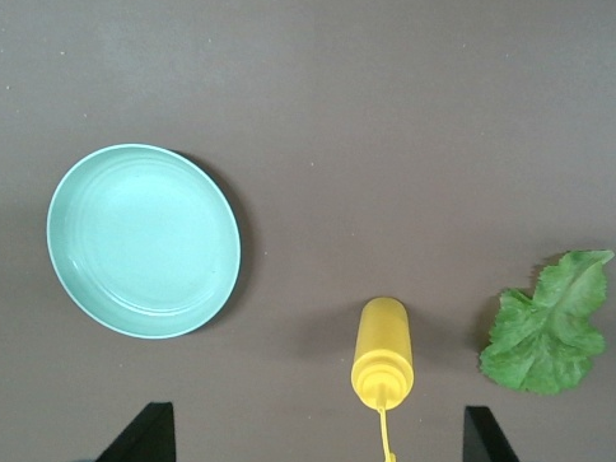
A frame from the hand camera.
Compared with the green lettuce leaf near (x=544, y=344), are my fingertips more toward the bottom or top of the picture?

The fingertips are closer to the bottom edge than the green lettuce leaf near (x=544, y=344).

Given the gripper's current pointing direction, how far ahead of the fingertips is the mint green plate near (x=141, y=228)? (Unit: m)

The fingertips would come level with the mint green plate near (x=141, y=228) after a forward move of 0.346 metres.

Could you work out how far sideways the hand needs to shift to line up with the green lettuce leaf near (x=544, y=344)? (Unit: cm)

To line the gripper up with the green lettuce leaf near (x=544, y=344), it needs to move 20.2 centimetres to the right.

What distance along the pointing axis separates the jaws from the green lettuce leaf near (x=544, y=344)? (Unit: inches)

The approach-axis offset between the TCP and the green lettuce leaf near (x=544, y=344) is 12.5 inches.

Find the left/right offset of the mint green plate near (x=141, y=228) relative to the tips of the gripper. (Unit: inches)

The arm's lateral step to align the jaws with the mint green plate near (x=141, y=228) is 8.1 inches to the left.

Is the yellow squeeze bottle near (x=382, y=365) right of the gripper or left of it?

The side of the gripper that the yellow squeeze bottle near (x=382, y=365) is on is the right.

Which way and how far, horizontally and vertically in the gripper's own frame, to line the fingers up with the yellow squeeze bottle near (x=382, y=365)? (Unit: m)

In the gripper's frame, pointing the fingers straight at the yellow squeeze bottle near (x=382, y=365) calls for a shift of 0.029 metres to the right and 0.038 metres down.

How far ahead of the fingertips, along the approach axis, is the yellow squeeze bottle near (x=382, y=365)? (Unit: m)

The along-axis distance from the fingertips to the yellow squeeze bottle near (x=382, y=365) works out to 0.142 metres.

